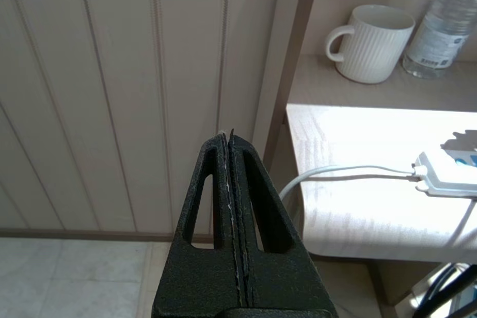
If y grows downward from the top of the photo, does the mug have a smaller y than the power strip?
yes

Which way would a fan aimed from the power strip at the mug push the air, left or right as seen by the camera?
left

In a mirrored, selfie-style preview of this shot, which way from the power strip is the mug: left or right?
right

A horizontal line sweeps down the photo from the top edge. Which of the power strip or the mug does it touch first?
the mug

